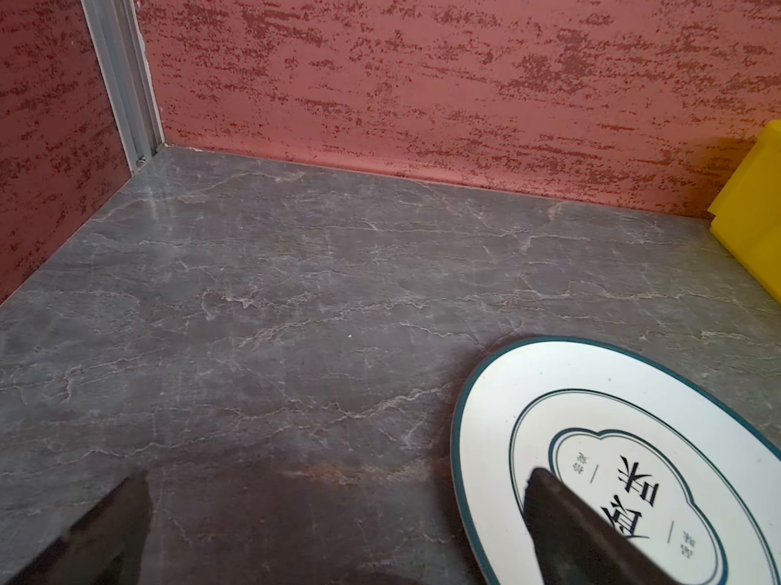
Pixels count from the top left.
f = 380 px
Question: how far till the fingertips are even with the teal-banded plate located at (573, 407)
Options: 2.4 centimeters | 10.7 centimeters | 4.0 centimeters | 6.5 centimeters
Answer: 10.7 centimeters

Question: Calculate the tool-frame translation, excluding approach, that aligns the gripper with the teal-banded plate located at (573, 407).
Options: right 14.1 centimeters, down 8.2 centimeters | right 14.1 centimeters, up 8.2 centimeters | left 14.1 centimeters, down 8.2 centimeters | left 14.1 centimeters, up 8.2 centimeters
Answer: right 14.1 centimeters, down 8.2 centimeters

